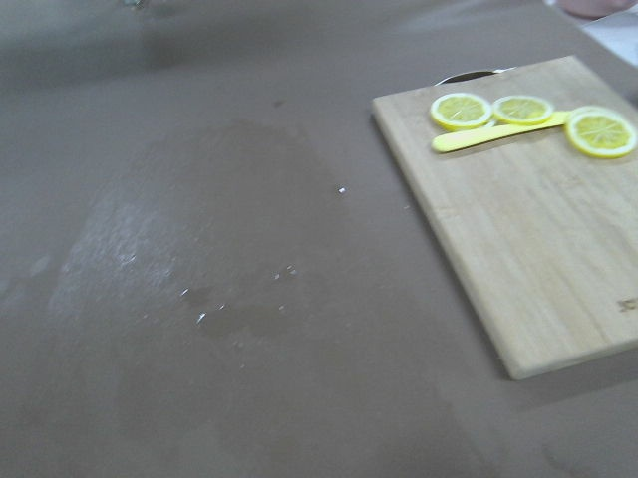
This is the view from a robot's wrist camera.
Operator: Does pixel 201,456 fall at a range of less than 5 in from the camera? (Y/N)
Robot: N
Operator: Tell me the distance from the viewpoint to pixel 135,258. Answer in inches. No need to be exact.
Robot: 16
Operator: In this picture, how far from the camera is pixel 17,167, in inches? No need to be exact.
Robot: 20
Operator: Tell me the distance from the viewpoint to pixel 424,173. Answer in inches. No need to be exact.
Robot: 17
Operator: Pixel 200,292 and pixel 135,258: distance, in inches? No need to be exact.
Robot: 3
